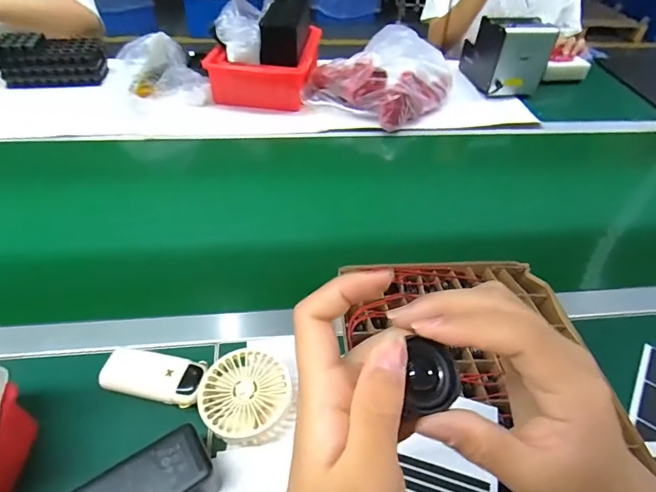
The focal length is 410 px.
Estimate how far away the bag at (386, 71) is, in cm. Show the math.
Edge pixels: (305, 102), (420, 36)
Real size ~ 27.6 cm
Size in pixels = sqrt((420 - 305)**2 + (102 - 36)**2) = 133 px
Distance from the camera = focal length * real size / size in pixels = 410 * 27.6 / 133 = 85.1 cm
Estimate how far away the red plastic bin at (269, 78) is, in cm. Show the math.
Edge pixels: (201, 62), (321, 37)
Real size ~ 27.7 cm
Size in pixels = sqrt((321 - 201)**2 + (62 - 37)**2) = 123 px
Distance from the camera = focal length * real size / size in pixels = 410 * 27.7 / 123 = 92.3 cm
